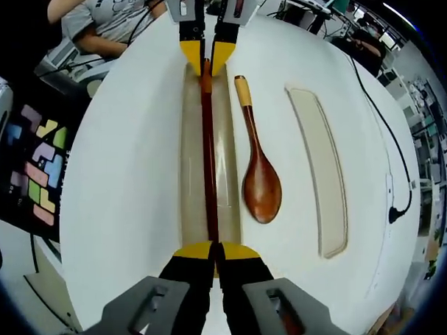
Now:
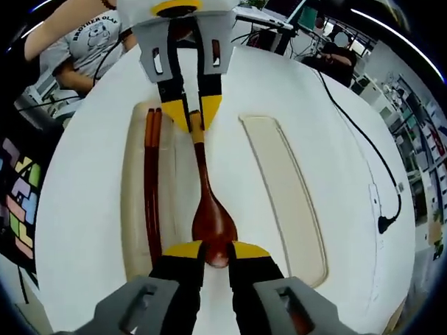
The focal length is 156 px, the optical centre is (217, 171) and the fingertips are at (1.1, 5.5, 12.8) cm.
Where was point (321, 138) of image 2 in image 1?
[351, 119]
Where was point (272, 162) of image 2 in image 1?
[313, 134]
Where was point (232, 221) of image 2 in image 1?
[278, 182]
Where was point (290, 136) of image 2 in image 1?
[327, 113]
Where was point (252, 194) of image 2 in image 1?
[297, 160]
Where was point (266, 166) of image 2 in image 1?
[309, 136]
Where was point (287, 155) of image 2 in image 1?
[325, 130]
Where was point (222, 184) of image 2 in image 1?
[271, 149]
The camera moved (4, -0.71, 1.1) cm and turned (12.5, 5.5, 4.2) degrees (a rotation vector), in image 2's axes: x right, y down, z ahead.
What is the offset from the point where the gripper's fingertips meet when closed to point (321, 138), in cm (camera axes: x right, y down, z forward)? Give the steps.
Same point in image 1: (351, 119)
Lens distortion: too large to triangulate
Depth ≈ 21.7 cm
Right of the camera ≈ 17.6 cm
Down from the camera ≈ -5.7 cm
Offset = (right, down, depth) - fingertips = (17.6, -5.7, 21.7) - (1.1, 5.5, 12.8) = (16.5, -11.2, 8.9) cm
Between the fingers? no
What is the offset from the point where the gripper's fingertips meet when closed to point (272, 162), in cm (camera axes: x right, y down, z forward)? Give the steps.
Same point in image 1: (313, 134)
Lens distortion: too large to triangulate
Depth ≈ 17.9 cm
Right of the camera ≈ 6.6 cm
Down from the camera ≈ -1.1 cm
Offset = (right, down, depth) - fingertips = (6.6, -1.1, 17.9) - (1.1, 5.5, 12.8) = (5.5, -6.6, 5.1) cm
Between the fingers? no
